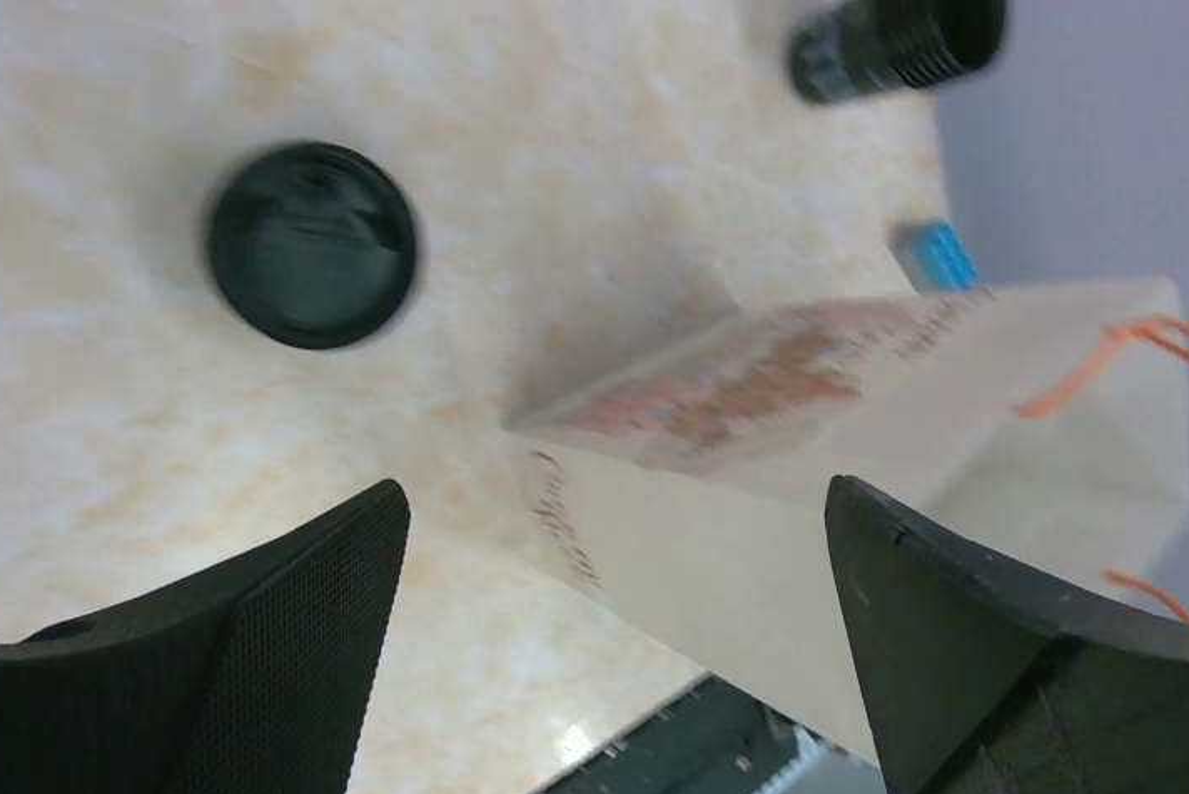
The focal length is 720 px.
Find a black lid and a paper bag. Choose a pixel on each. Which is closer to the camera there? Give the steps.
Black lid: pixel (311, 246), depth: about 33.2 cm
Paper bag: pixel (680, 463), depth: about 29.1 cm
Compare the depths: 29.1 < 33.2
Answer: paper bag
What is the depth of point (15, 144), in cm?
30.7
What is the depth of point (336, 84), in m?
0.38
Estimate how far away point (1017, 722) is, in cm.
7.7
